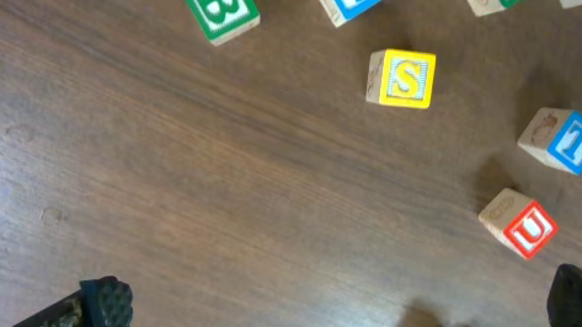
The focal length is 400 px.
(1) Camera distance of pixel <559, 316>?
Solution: 80mm.
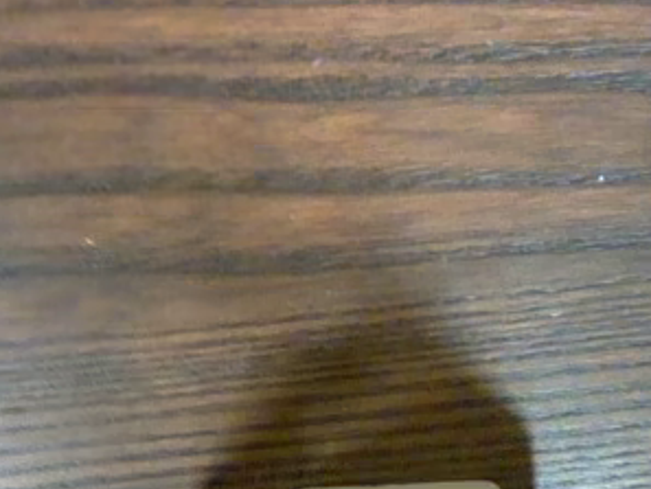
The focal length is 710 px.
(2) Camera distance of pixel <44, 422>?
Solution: 93mm.
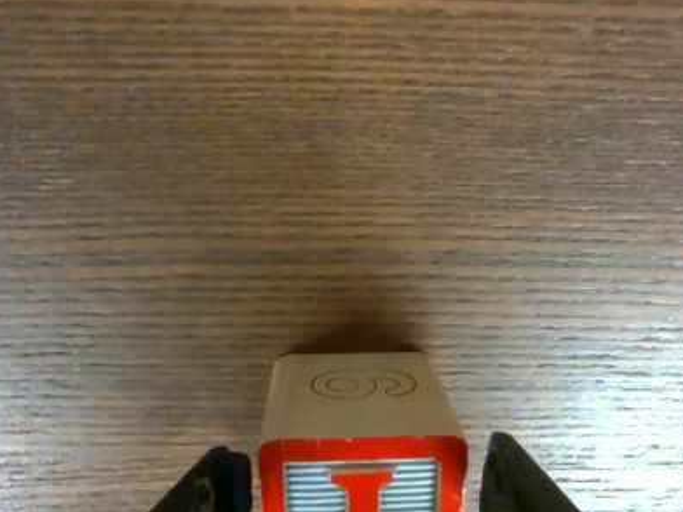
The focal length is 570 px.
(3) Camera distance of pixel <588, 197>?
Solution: 103mm.
